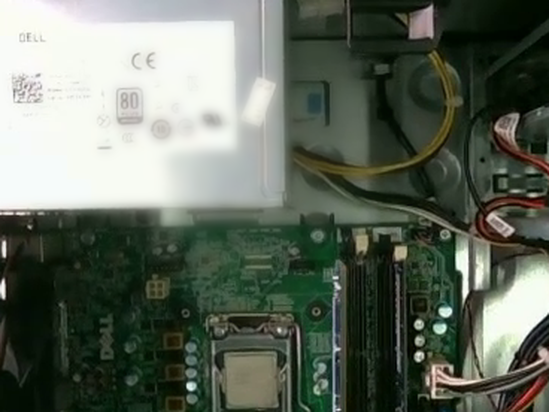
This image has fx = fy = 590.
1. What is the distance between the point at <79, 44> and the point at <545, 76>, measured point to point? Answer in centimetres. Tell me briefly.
Roughly 19.1 centimeters.
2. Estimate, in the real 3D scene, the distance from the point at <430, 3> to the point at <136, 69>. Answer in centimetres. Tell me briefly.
About 10.0 centimeters.
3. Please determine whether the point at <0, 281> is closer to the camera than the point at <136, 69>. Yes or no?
no
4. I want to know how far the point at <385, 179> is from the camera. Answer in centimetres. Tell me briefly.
Approximately 34.3 centimeters.
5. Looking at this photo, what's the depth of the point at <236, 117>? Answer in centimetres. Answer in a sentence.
It's 19.8 centimeters away.
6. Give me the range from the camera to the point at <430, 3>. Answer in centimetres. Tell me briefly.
Around 19.7 centimeters.
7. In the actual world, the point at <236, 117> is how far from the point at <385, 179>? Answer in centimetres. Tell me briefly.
Estimated: 16.5 centimeters.
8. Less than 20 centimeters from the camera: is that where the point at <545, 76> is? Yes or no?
no
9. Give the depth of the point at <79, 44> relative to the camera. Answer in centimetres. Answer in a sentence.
Its depth is about 20.1 centimeters.
